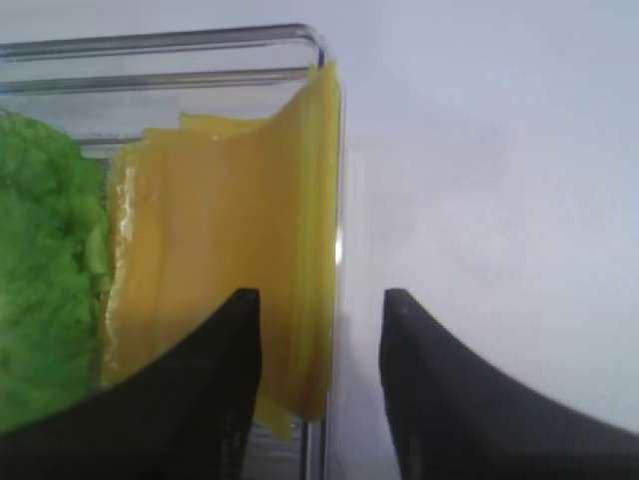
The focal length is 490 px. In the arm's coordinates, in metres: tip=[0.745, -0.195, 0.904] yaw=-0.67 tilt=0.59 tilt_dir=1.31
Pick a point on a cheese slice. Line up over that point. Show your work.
Cheese slice: at (231, 251)
Where the gripper would land: (320, 325)
Gap right in the picture ≈ -0.035 m
Gap up in the picture ≈ 0.022 m
Picture right, in the arm's axes = (cos(yaw), sin(yaw)) = (cos(-0.67), sin(-0.67)) = (0.784, -0.621)
Picture up, in the arm's axes = (-sin(yaw), cos(yaw)) = (0.621, 0.784)
Move = gap right * picture right + gap up * picture up = -0.035 * (0.784, -0.621) + 0.022 * (0.621, 0.784) = (-0.014, 0.039) m
New position = tip + move = (0.745, -0.195) + (-0.014, 0.039) = (0.731, -0.156) m
Distance to move = sqrt((-0.014)^2 + 0.039^2) = 0.041 m
Lined up before moving (within 0.02 m)? 0.041 >= 0.02, so no
